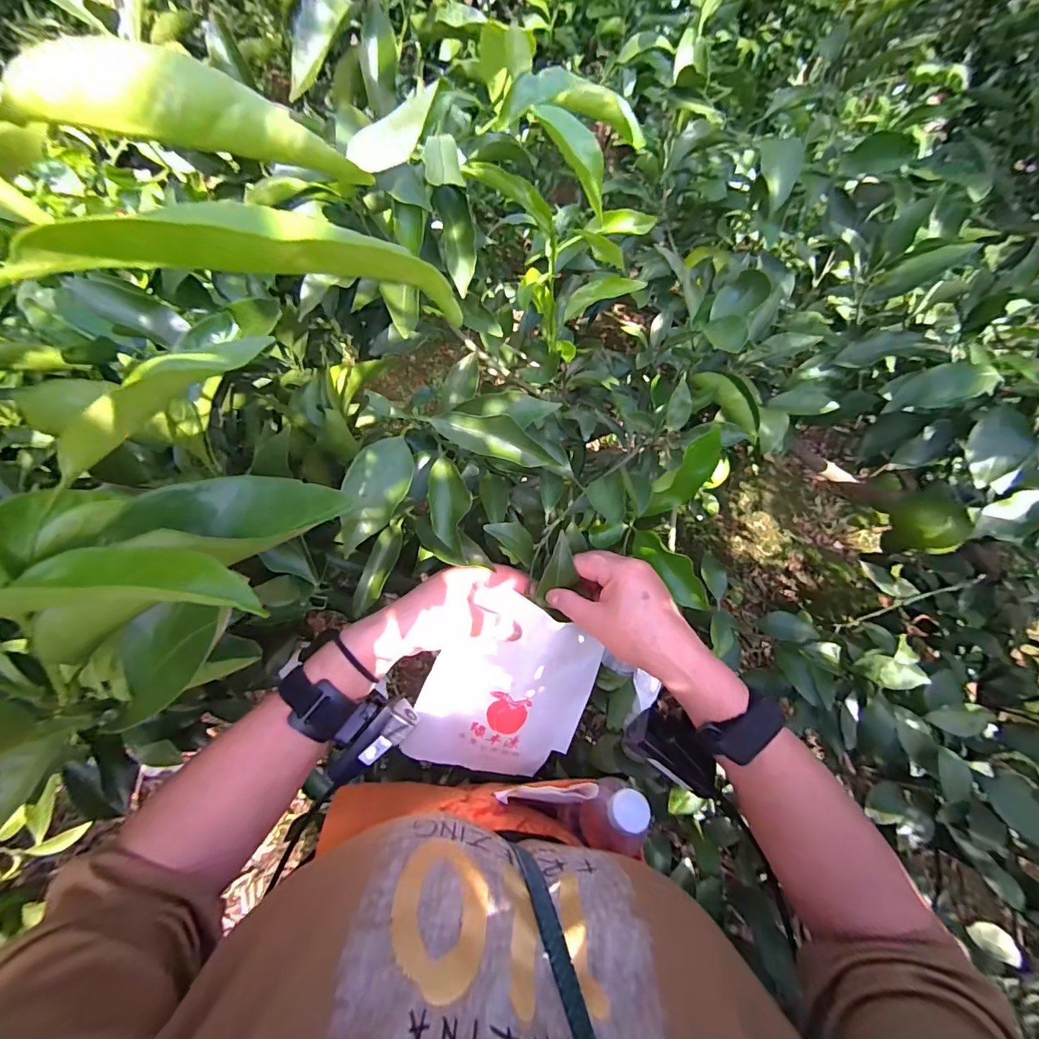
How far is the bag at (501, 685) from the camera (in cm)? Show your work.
Opposite edges: (523, 595), (450, 766)
True span ≈ 17.7 cm
Span in the image = √((523 − 450)² + (766 − 595)²) = 186 px
Focal length ≈ 460 px
Distance = focal length × true span ÷ span in the image = 460 × 17.7 ÷ 186 = 43.8 cm
